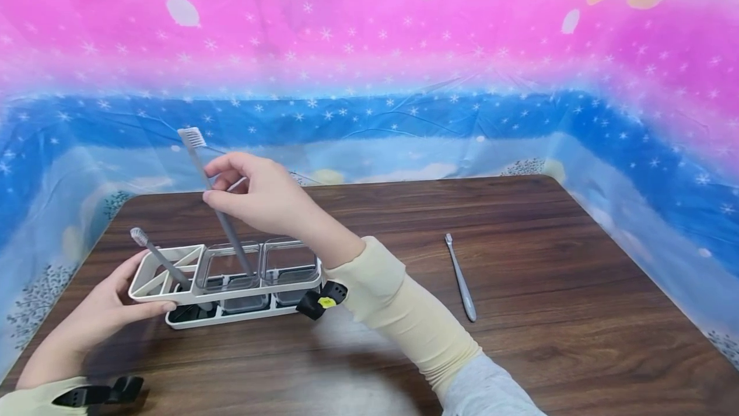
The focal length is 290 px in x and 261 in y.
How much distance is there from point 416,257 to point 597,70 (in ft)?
1.86

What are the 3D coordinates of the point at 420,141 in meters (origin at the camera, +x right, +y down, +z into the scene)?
(0.112, -0.165, 0.646)

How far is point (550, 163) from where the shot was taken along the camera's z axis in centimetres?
75.4

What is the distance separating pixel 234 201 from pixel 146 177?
1.569 feet

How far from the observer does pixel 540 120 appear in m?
0.64

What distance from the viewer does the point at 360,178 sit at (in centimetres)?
68.5

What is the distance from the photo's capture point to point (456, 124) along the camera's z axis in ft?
2.08

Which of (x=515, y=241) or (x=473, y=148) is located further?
(x=473, y=148)

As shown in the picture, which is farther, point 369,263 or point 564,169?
point 564,169

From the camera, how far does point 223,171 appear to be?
0.29 meters

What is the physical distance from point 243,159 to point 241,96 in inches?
12.36

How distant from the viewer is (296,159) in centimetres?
61.7

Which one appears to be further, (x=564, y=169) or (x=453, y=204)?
(x=564, y=169)

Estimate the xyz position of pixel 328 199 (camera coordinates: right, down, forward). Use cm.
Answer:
(-9.0, -2.0, 63.8)

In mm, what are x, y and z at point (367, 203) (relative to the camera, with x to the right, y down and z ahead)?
(-4, -11, 630)

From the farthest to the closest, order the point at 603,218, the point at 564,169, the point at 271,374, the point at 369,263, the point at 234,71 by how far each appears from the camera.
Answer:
the point at 564,169 > the point at 603,218 > the point at 234,71 > the point at 271,374 > the point at 369,263

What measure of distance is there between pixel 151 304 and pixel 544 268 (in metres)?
0.61

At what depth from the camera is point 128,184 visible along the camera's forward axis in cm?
59.6

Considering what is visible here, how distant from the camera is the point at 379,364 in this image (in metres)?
0.40

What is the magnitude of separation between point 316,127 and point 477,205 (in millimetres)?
396

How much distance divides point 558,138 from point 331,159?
55.9cm

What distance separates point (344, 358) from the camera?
0.41 meters

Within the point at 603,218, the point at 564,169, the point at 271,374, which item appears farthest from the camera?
the point at 564,169
